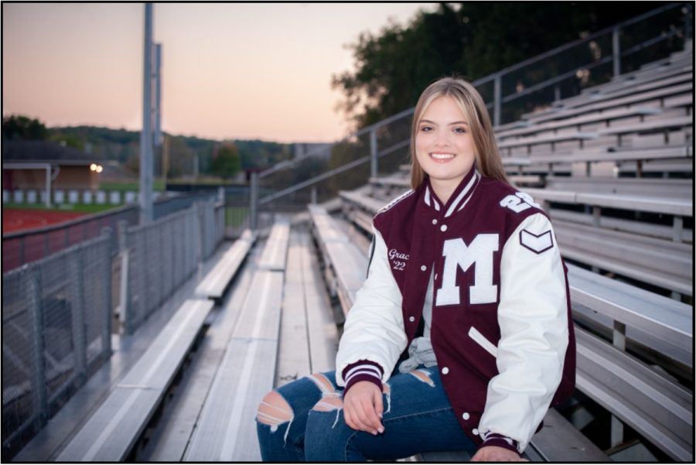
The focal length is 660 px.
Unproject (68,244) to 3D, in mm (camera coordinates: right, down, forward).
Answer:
(-2515, 104, 5945)

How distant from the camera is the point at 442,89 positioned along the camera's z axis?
68.1 inches

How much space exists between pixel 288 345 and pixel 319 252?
402 centimetres

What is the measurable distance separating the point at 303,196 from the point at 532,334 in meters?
10.3

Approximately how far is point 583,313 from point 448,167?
927 millimetres

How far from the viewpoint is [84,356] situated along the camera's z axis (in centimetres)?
380

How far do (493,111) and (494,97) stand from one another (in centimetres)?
23

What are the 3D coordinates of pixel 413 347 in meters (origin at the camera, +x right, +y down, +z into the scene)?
(0.17, 0.31, 1.77)

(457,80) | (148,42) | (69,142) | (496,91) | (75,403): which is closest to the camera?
(457,80)

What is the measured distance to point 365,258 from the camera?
4.79m

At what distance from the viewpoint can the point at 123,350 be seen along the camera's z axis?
4.65 meters

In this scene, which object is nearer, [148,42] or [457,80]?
[457,80]

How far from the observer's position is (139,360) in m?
3.57

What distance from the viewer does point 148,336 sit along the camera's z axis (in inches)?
199

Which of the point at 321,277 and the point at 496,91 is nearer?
the point at 321,277

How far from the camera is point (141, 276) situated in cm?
544

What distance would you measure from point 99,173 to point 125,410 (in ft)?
90.8

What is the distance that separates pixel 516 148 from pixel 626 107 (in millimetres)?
1433

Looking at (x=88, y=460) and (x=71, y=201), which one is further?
(x=71, y=201)

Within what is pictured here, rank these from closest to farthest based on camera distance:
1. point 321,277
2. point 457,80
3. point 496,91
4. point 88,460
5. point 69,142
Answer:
point 457,80 → point 88,460 → point 321,277 → point 496,91 → point 69,142

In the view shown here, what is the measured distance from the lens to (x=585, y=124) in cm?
773

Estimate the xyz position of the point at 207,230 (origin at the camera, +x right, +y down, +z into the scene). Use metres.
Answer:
(-2.05, -0.02, 9.66)

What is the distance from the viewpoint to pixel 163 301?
20.8ft
